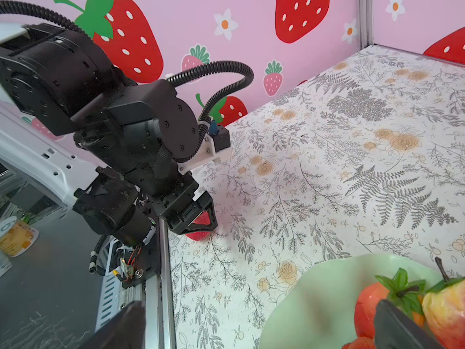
To center on the mint-green fruit bowl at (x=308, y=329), the arm must translate right.
Measured along the approach axis, the fingertips are short of the mint-green fruit bowl by 94 mm.
For the jaws to point directly at the mint-green fruit bowl, the camera frame direction is down.
